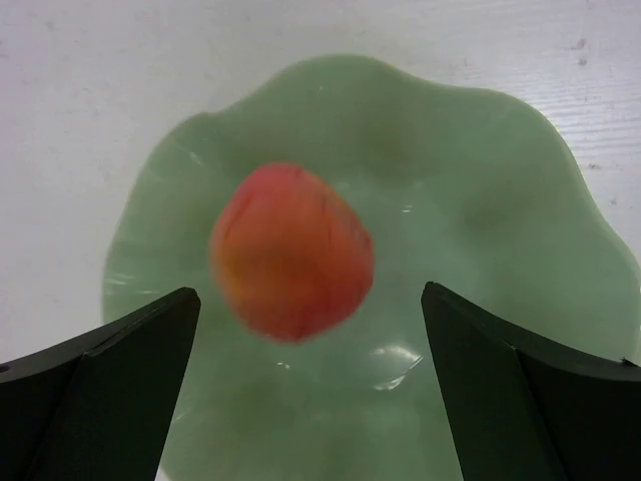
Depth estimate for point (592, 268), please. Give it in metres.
0.15 m

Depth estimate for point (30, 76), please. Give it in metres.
0.25 m

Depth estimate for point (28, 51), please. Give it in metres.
0.25 m

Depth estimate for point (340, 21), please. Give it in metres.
0.21 m

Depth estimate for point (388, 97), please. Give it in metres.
0.15 m

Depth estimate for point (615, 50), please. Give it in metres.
0.19 m

